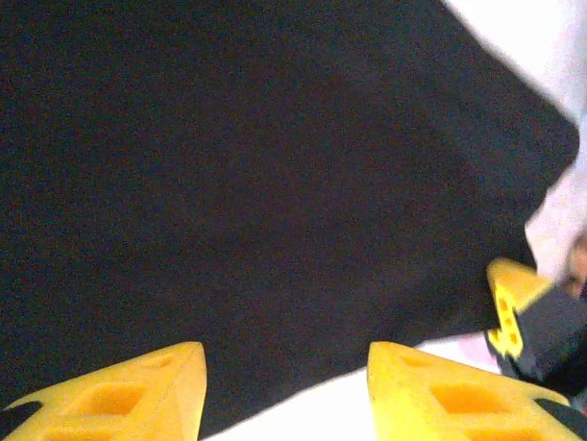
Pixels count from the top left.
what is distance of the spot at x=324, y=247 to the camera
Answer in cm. Maybe 20.3cm.
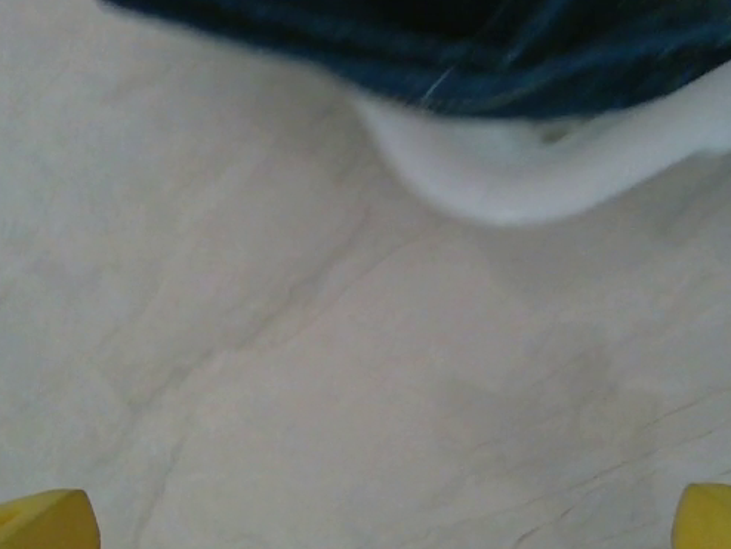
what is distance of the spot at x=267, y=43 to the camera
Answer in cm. Maybe 15.1cm.
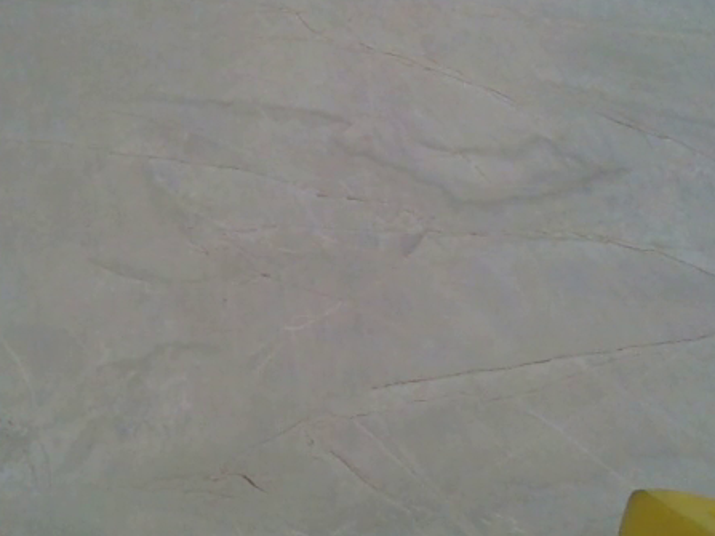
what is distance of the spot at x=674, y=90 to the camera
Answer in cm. Maybe 26.0cm.
